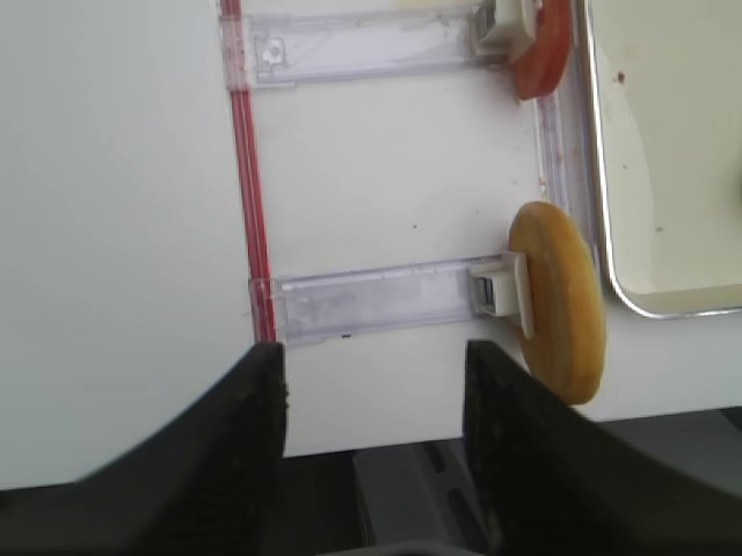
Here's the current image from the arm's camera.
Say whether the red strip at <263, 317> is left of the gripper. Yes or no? yes
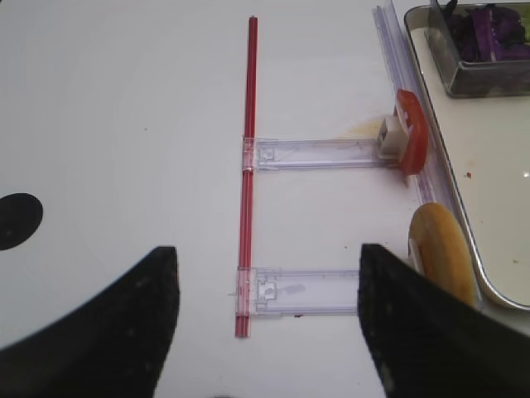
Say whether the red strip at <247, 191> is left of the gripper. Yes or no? yes
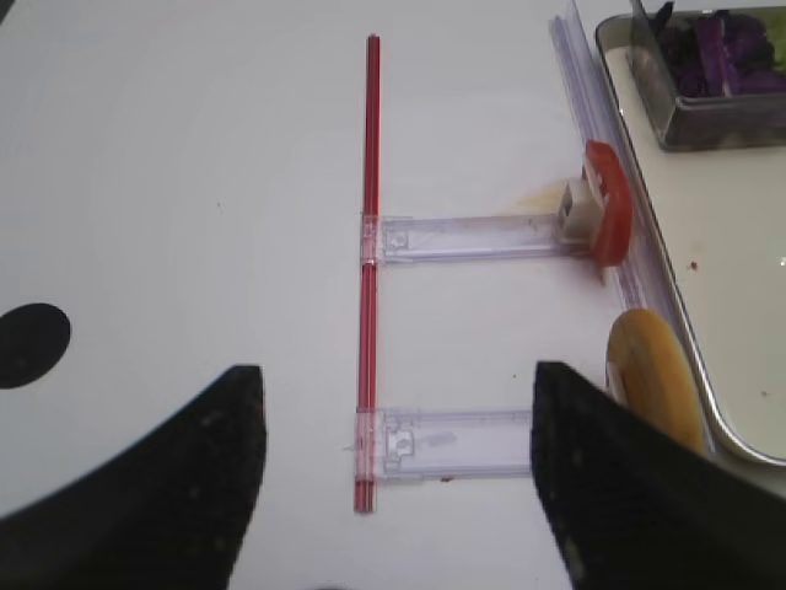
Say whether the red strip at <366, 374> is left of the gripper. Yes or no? yes
